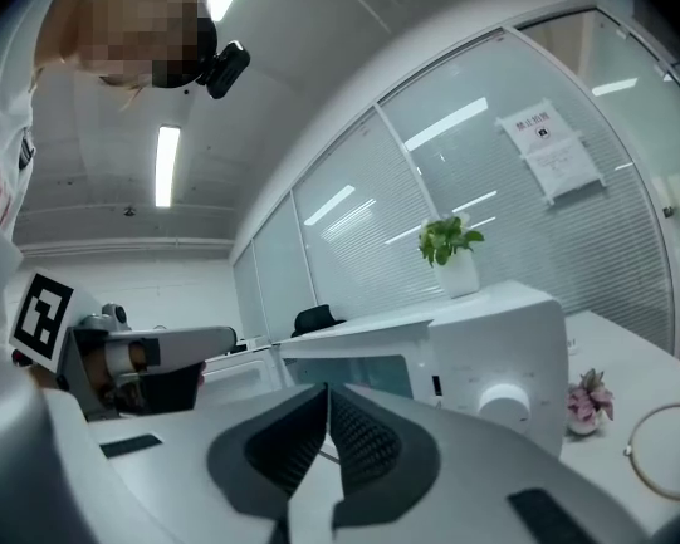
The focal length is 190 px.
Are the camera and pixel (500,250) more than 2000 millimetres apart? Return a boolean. False
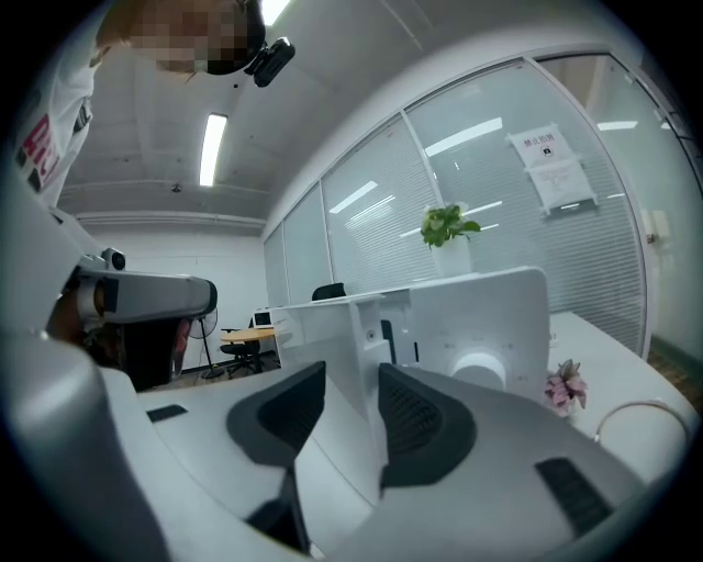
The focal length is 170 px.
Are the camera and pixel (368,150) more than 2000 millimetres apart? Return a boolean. False
